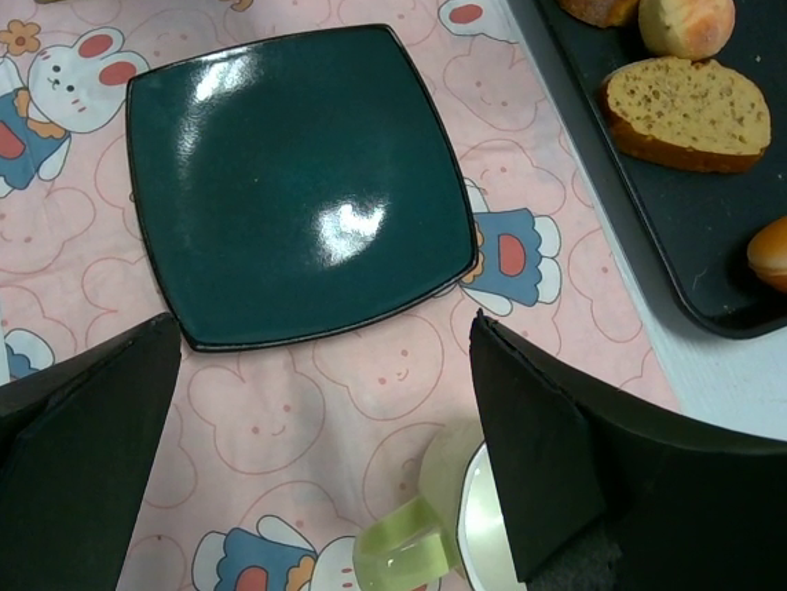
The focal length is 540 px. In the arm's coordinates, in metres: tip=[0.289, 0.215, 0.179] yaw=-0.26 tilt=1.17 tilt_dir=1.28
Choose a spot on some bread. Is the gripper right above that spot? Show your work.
Bread: at (684, 115)
Spot straight below the gripper: (308, 377)
Gap right in the picture ≈ 0.233 m
Gap up in the picture ≈ 0.164 m
Picture right, in the arm's axes = (cos(yaw), sin(yaw)) = (cos(-0.26), sin(-0.26)) = (0.966, -0.257)
Picture up, in the arm's axes = (-sin(yaw), cos(yaw)) = (0.257, 0.966)
Move = gap right * picture right + gap up * picture up = 0.233 * (0.966, -0.257) + 0.164 * (0.257, 0.966) = (0.267, 0.099) m
Target = tip + move = (0.289, 0.215) + (0.267, 0.099) = (0.556, 0.314) m
Length of the move = sqrt(0.267^2 + 0.099^2) = 0.285 m
Lined up (within 0.02 m)? 0.285 >= 0.02, so no
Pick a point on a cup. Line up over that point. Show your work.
Cup: at (449, 529)
Spot straight below the gripper: (308, 377)
Gap right in the picture ≈ 0.050 m
Gap up in the picture ≈ -0.062 m
Picture right, in the arm's axes = (cos(yaw), sin(yaw)) = (cos(-0.26), sin(-0.26)) = (0.966, -0.257)
Picture up, in the arm's axes = (-sin(yaw), cos(yaw)) = (0.257, 0.966)
Move = gap right * picture right + gap up * picture up = 0.050 * (0.966, -0.257) + (-0.062) * (0.257, 0.966) = (0.032, -0.073) m
Target = tip + move = (0.289, 0.215) + (0.032, -0.073) = (0.321, 0.142) m
Length of the move = sqrt(0.032^2 + (-0.073)^2) = 0.080 m
Lined up to begin with (within 0.02 m)? 0.080 >= 0.02, so no
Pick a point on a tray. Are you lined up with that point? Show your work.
Tray: at (699, 219)
Spot straight below the gripper: (308, 377)
Gap right in the picture ≈ 0.249 m
Gap up in the picture ≈ 0.103 m
Picture right, in the arm's axes = (cos(yaw), sin(yaw)) = (cos(-0.26), sin(-0.26)) = (0.966, -0.257)
Picture up, in the arm's axes = (-sin(yaw), cos(yaw)) = (0.257, 0.966)
Move = gap right * picture right + gap up * picture up = 0.249 * (0.966, -0.257) + 0.103 * (0.257, 0.966) = (0.267, 0.036) m
Target = tip + move = (0.289, 0.215) + (0.267, 0.036) = (0.556, 0.251) m
Length of the move = sqrt(0.267^2 + 0.036^2) = 0.269 m
Lined up (within 0.02 m)? 0.269 >= 0.02, so no
